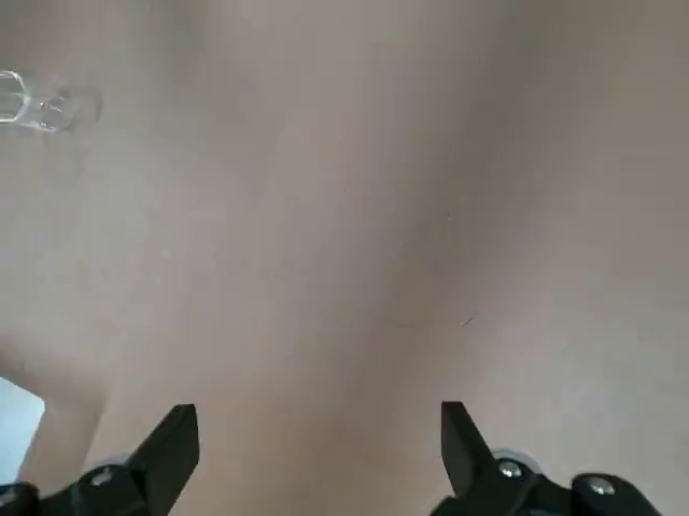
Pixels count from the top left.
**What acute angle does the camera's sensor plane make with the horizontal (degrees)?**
8

